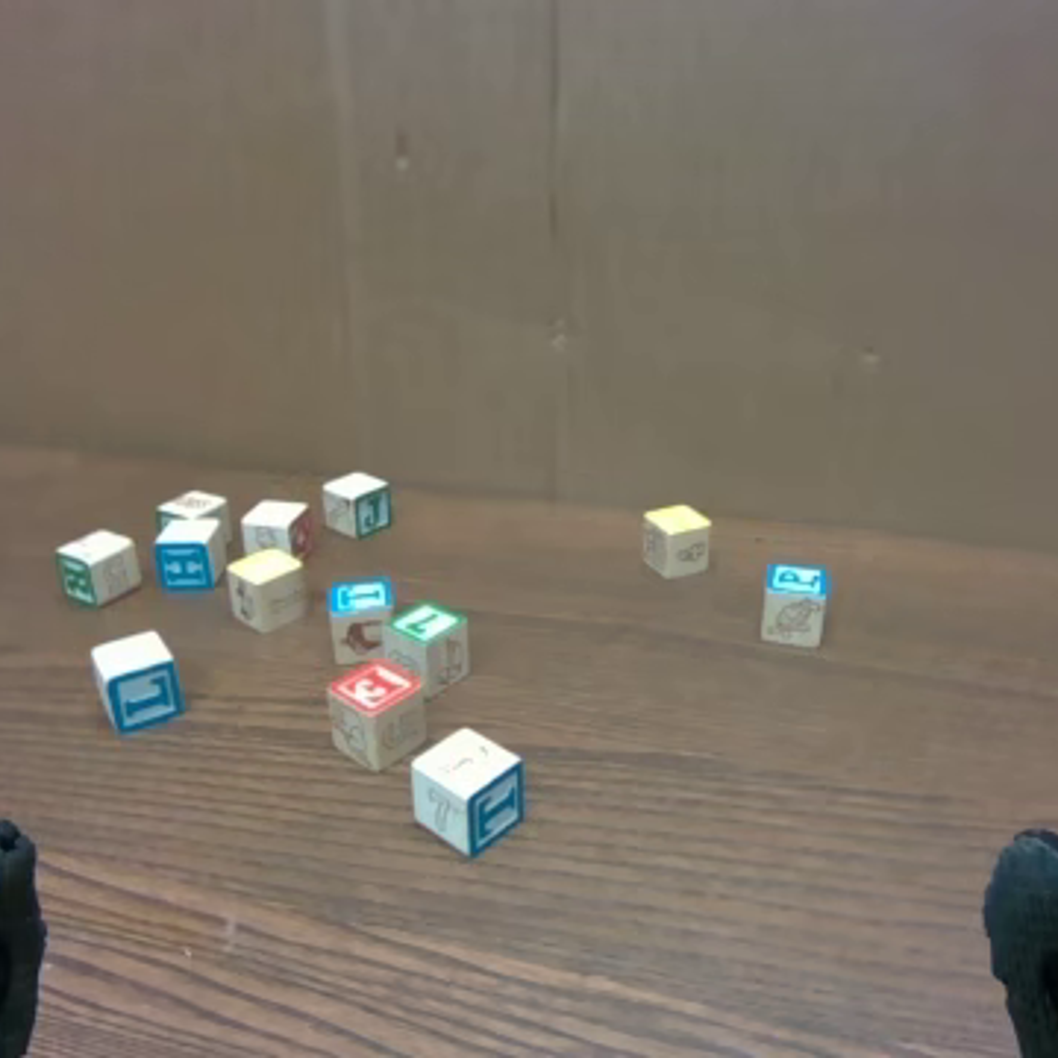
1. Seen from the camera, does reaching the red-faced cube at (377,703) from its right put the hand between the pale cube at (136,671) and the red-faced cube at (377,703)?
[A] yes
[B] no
[B]
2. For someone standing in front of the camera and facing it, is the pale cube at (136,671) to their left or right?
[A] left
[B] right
[B]
